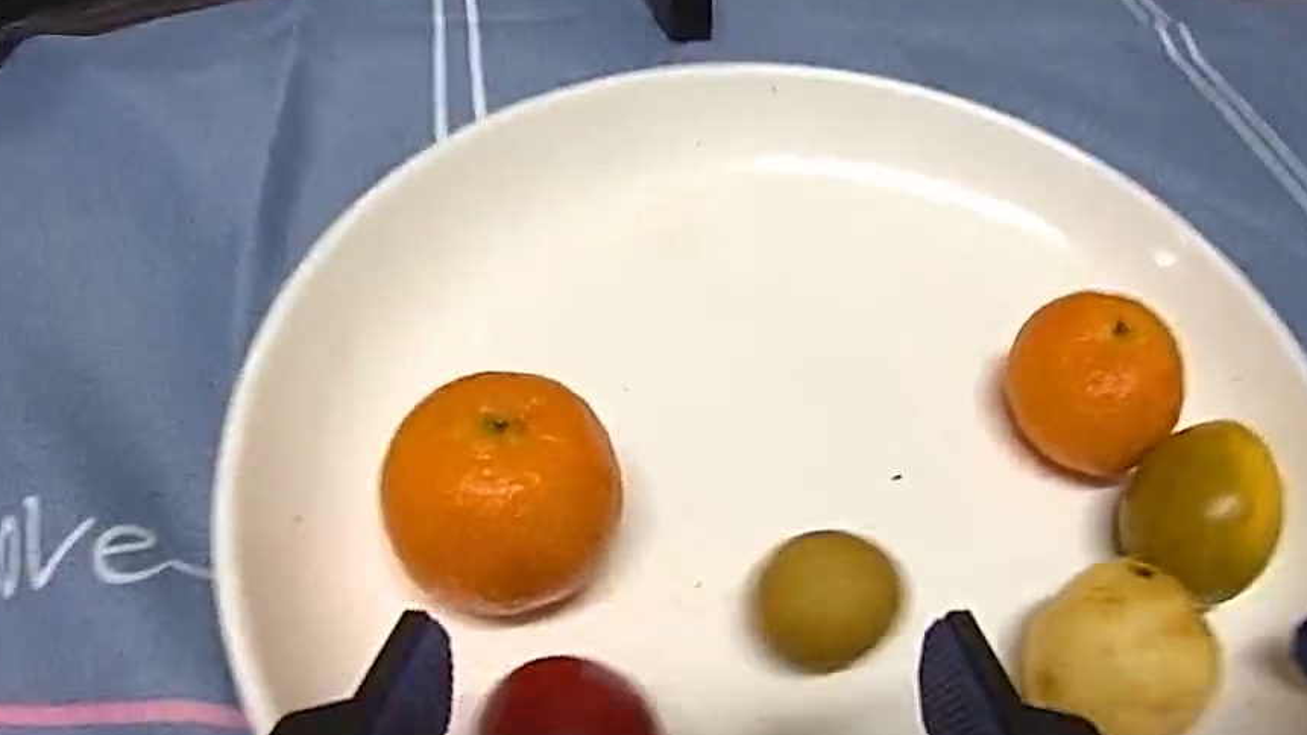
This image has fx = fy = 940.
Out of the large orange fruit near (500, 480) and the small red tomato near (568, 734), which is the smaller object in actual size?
small red tomato

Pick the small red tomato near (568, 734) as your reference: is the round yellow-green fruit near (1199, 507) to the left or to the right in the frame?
right

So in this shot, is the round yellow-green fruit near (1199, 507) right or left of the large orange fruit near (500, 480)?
right

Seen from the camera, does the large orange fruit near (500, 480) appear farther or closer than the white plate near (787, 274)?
closer

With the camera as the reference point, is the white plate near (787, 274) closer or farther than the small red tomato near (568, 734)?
farther

